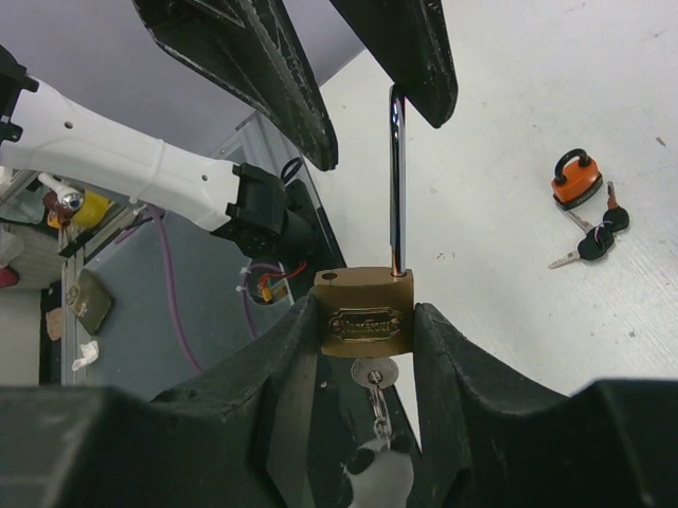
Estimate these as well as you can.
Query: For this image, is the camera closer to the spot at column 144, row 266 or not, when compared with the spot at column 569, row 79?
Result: no
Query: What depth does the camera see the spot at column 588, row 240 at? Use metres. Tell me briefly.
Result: 0.406 m.
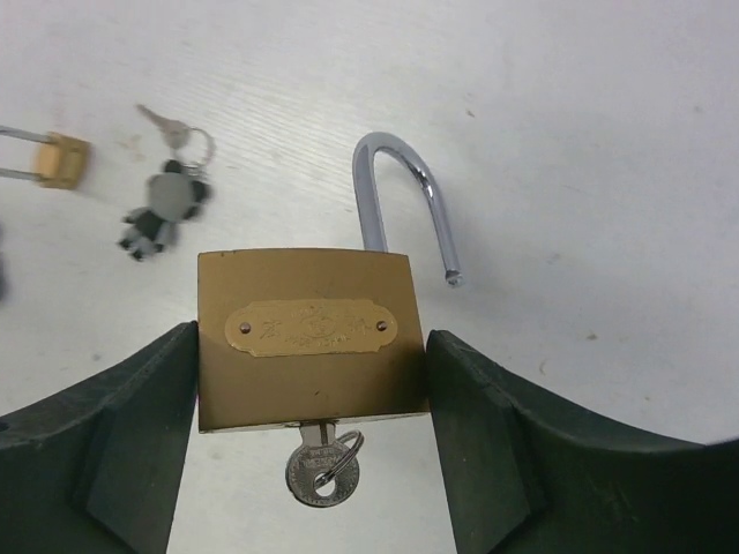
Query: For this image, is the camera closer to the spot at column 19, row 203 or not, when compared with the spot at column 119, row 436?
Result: no
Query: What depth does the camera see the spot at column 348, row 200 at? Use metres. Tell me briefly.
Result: 0.271 m.
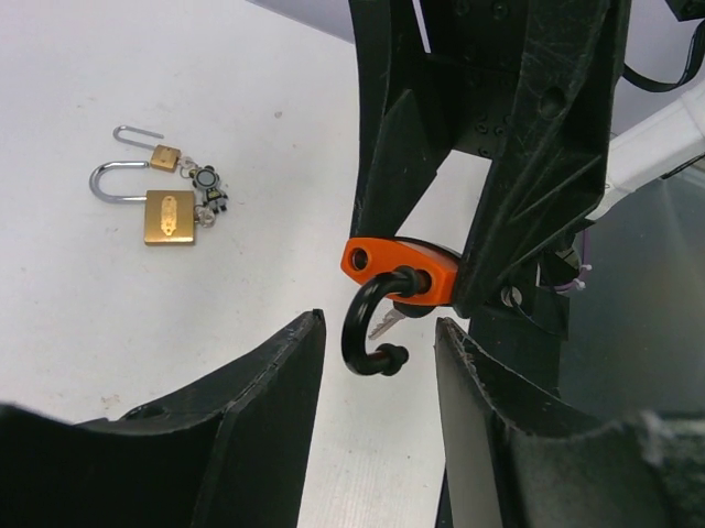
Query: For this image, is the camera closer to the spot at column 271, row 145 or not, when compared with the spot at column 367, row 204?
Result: no
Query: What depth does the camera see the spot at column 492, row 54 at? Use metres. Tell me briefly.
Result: 0.177 m.
